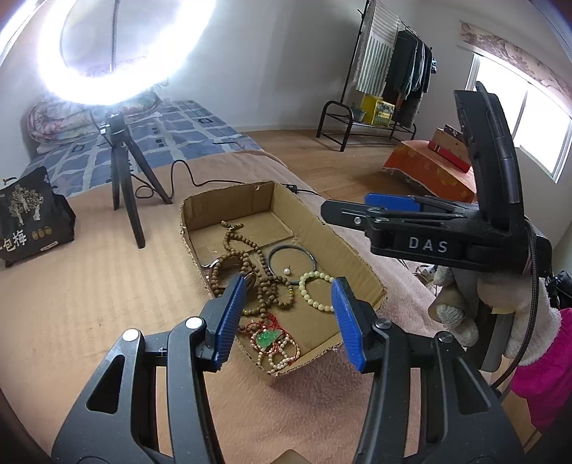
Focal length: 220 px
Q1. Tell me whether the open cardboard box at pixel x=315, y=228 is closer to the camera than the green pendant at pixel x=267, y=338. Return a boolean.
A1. False

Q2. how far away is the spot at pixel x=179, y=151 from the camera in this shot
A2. 57.0cm or so.

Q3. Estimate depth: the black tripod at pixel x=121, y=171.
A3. It's 24.7cm away.

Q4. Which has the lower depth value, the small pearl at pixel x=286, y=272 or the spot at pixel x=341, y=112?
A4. The small pearl at pixel x=286, y=272.

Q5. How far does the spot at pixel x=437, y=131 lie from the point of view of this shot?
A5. The spot at pixel x=437, y=131 sits about 136.1cm away.

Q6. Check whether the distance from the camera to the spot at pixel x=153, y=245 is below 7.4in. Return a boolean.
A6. False

